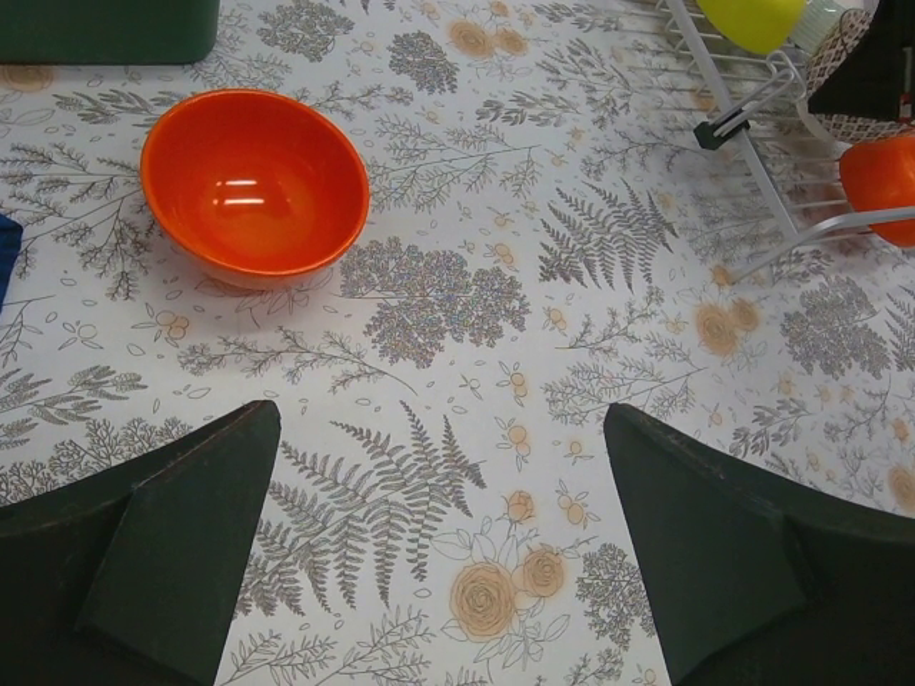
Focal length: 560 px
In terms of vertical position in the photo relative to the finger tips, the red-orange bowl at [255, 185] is further up.
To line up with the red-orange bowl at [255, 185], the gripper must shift left.
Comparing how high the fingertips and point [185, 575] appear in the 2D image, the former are higher.
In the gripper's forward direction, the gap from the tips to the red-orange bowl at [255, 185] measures 19.4 cm.
